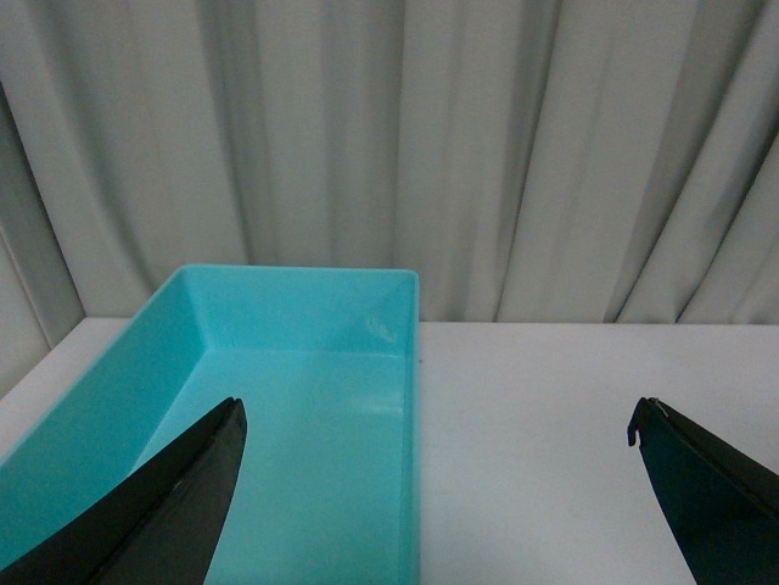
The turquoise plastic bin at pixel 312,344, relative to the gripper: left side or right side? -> The turquoise plastic bin at pixel 312,344? left.
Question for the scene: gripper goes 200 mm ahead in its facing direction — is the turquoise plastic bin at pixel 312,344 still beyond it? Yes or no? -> Yes.
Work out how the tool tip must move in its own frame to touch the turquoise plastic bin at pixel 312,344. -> It's 91 mm left, 233 mm down and 351 mm forward.
